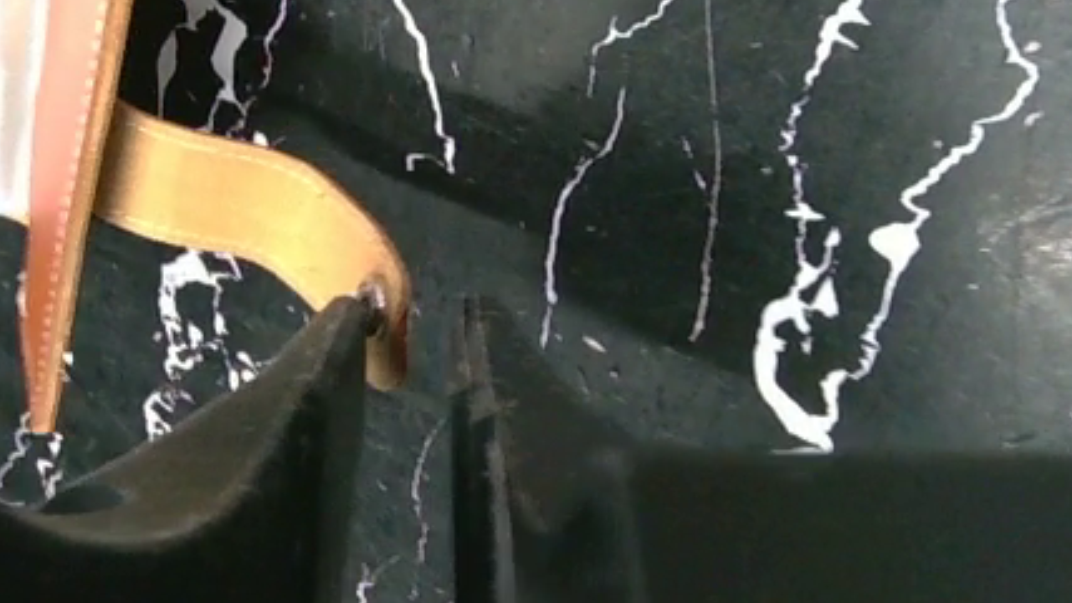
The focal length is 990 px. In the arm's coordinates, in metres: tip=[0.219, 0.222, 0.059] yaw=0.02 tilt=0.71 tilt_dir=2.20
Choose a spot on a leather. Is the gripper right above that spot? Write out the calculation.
Leather: pixel (174, 184)
Where the gripper would land: (514, 222)
Error right in the picture ≈ -0.058 m
Error up in the picture ≈ 0.007 m
Picture right, in the arm's axes = (cos(yaw), sin(yaw)) = (cos(0.02), sin(0.02)) = (1.000, 0.020)
Picture up, in the arm's axes = (-sin(yaw), cos(yaw)) = (-0.020, 1.000)
Move = error right × picture right + error up × picture up = -0.058 × (1.000, 0.020) + 0.007 × (-0.020, 1.000) = (-0.058, 0.006) m
Target = tip + move = (0.219, 0.222) + (-0.058, 0.006) = (0.161, 0.228) m
Length of the move = √((-0.058)² + 0.006²) = 0.058 m
Lined up (within 0.02 m)? 0.058 ≥ 0.02, so no
